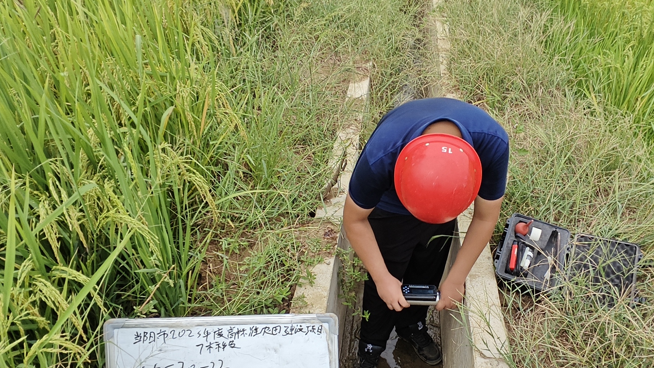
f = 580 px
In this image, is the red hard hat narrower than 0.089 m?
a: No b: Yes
a: No
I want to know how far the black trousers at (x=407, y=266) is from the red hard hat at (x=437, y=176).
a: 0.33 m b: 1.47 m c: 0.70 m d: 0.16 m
c: 0.70 m
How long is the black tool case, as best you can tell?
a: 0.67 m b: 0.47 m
b: 0.47 m
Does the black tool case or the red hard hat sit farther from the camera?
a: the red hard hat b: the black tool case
b: the black tool case
